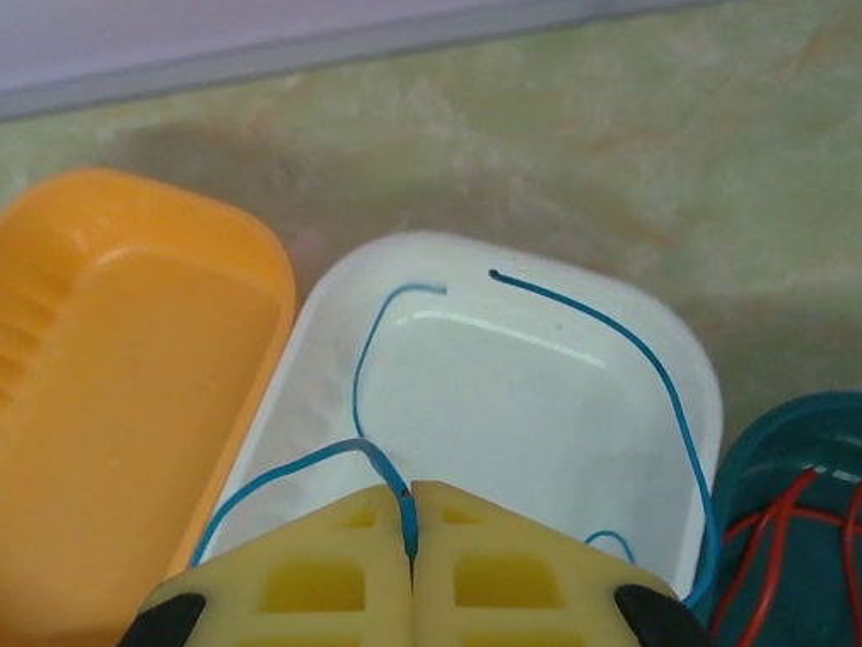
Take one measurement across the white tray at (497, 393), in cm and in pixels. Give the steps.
Actual span ≈ 16.3 cm
Opposite edges: (284, 354), (717, 447)
Span in the image = sqrt((717 - 284)^2 + (447 - 354)^2) = 443 px
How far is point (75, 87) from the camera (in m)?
0.439
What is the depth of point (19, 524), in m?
0.318
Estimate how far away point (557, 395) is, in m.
0.304
